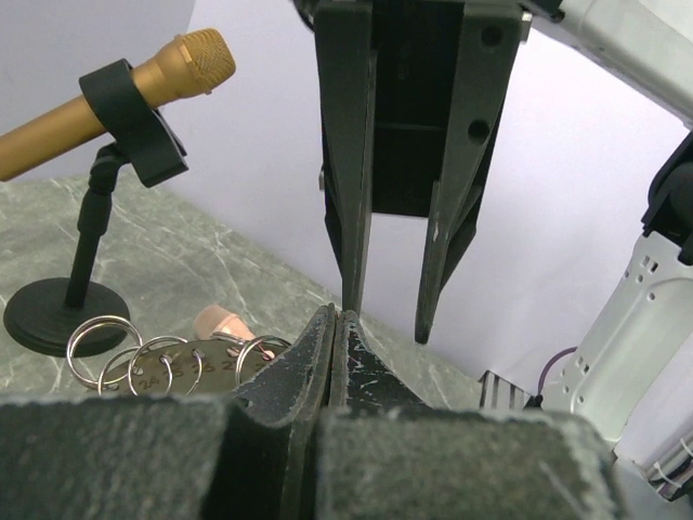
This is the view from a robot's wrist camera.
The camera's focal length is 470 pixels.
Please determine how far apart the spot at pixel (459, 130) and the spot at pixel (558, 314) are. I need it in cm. 61.2 centimetres
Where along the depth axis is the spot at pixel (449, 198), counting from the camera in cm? 17.6 centimetres
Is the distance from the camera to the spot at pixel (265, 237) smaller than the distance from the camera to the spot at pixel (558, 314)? no
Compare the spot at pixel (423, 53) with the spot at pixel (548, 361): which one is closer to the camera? the spot at pixel (423, 53)
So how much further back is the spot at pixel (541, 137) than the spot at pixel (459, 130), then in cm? 46.6 centimetres
